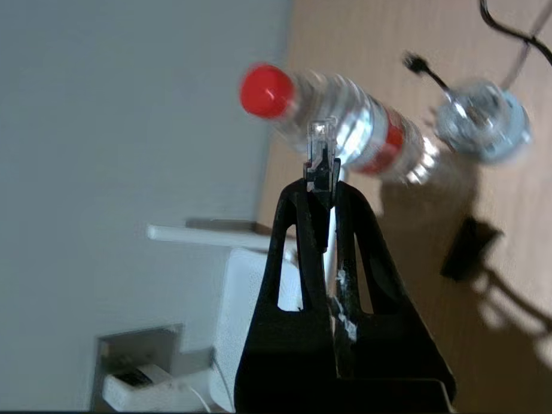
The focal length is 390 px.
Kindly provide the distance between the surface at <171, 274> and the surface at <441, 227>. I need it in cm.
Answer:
29.8 centimetres
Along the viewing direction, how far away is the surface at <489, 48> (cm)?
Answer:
35.0 centimetres
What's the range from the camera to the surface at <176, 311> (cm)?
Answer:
46.4 centimetres
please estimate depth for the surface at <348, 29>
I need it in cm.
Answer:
46.4 centimetres
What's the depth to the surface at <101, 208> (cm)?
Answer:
38.9 centimetres
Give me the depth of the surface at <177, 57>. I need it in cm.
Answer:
43.1 centimetres
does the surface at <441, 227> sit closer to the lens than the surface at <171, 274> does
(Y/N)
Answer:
Y
